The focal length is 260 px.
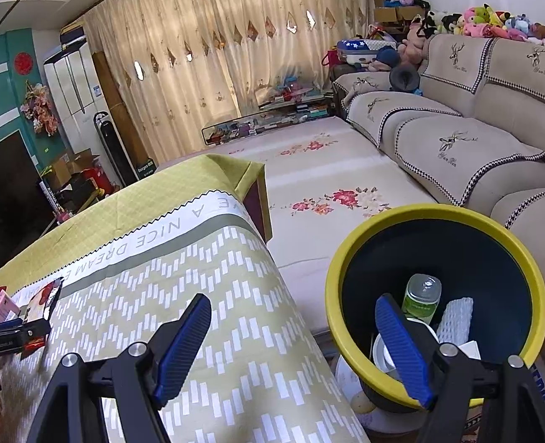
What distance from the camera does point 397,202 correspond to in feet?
3.30

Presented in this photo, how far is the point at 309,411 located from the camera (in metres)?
0.11

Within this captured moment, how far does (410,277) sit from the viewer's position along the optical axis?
0.967 feet

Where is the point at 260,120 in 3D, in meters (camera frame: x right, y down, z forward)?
(-0.120, -0.937, 2.274)

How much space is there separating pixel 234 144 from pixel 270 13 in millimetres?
1411

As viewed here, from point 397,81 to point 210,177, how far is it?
5.969 ft

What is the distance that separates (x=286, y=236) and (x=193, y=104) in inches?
82.69

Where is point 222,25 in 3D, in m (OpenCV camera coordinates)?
(-0.536, -1.928, 1.958)

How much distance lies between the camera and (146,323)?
0.18 meters

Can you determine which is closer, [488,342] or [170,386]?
[170,386]

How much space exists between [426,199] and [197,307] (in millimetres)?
1108

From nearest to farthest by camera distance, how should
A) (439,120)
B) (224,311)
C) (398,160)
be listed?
(224,311) < (439,120) < (398,160)

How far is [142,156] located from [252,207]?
97.61 inches

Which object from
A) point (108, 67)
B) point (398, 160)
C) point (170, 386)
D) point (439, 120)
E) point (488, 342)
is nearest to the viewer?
point (170, 386)

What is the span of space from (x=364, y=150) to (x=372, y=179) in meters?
0.37

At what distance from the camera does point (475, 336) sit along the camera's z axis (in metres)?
0.23

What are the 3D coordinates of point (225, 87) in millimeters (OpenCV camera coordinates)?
(-510, -1400, 2405)

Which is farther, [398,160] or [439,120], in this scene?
[398,160]

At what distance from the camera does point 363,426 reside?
10.80 inches

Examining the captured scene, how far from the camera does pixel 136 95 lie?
2.21m

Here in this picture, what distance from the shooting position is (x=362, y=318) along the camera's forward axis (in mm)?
280

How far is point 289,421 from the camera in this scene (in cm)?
10.3

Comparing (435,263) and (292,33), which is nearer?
(435,263)
